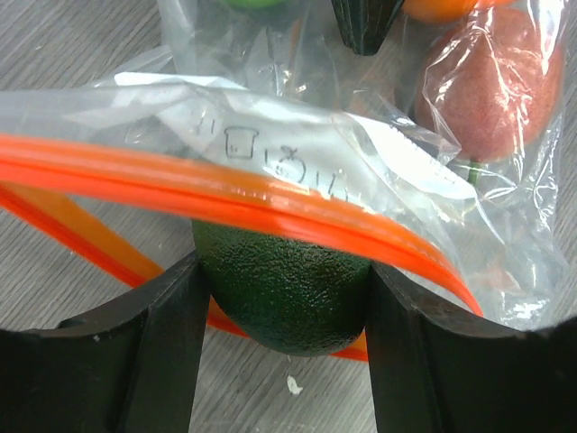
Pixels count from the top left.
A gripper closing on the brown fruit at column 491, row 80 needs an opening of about 6 cm.
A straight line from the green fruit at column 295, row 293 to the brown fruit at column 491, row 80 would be 11 cm long.
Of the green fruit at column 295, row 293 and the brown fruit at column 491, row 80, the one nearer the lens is the green fruit.
